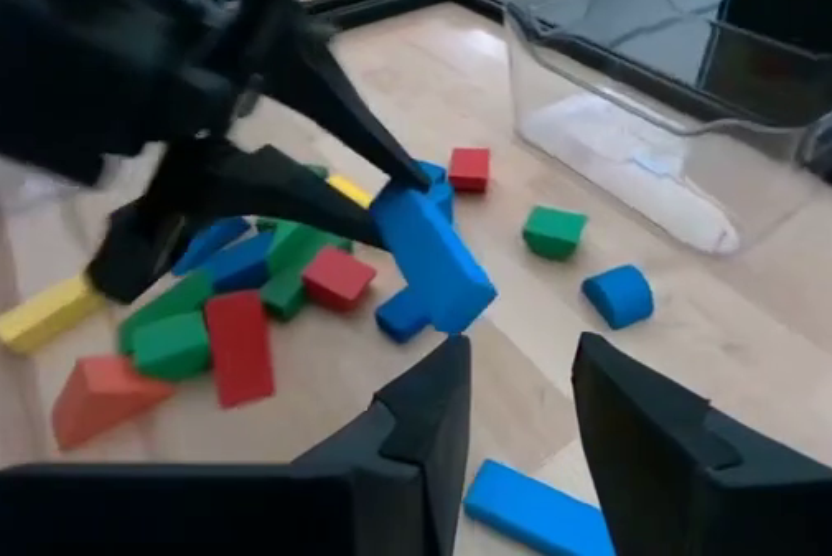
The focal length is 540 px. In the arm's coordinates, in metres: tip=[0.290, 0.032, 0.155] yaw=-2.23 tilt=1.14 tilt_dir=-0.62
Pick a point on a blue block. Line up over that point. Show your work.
Blue block: pixel (618, 292)
Going straight down, the gripper lands: below the image
Offset right in the image ≈ 0.058 m
Offset up in the image ≈ 0.150 m
Image right, in the arm's axes = (cos(yaw), sin(yaw)) = (cos(-2.23), sin(-2.23)) = (-0.612, -0.790)
Image up, in the arm's axes = (-sin(yaw), cos(yaw)) = (0.790, -0.612)
Move = offset right · image right + offset up · image up = 0.058 · (-0.612, -0.790) + 0.150 · (0.790, -0.612) = (0.083, -0.138) m
New position = tip + move = (0.290, 0.032) + (0.083, -0.138) = (0.373, -0.106) m
Length of the move = √(0.083² + (-0.138)²) = 0.161 m
Lined up already (within 0.02 m)? 0.161 ≥ 0.02, so no
